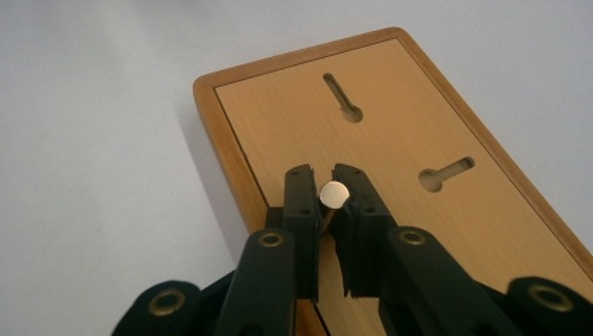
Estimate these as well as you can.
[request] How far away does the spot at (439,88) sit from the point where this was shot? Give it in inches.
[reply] 6.0
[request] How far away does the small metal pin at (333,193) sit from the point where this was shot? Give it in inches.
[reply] 3.2
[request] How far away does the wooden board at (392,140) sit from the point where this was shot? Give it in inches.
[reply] 5.4
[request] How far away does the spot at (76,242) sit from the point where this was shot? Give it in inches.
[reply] 4.7
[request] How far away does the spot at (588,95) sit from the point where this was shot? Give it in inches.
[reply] 7.8
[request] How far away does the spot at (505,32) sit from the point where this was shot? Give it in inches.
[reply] 8.5
